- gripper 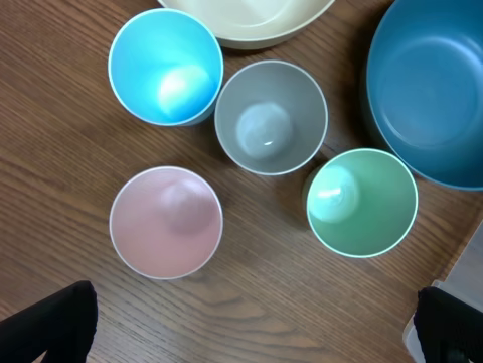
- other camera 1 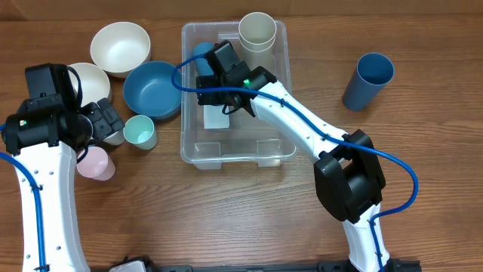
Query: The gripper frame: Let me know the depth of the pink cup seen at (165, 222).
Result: 0.297 metres
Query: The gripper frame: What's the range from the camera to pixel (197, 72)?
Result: 0.299 metres
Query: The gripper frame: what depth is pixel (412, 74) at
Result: 0.297 metres
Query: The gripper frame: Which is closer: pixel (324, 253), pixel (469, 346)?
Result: pixel (469, 346)
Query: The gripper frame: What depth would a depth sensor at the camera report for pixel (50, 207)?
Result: 0.310 metres
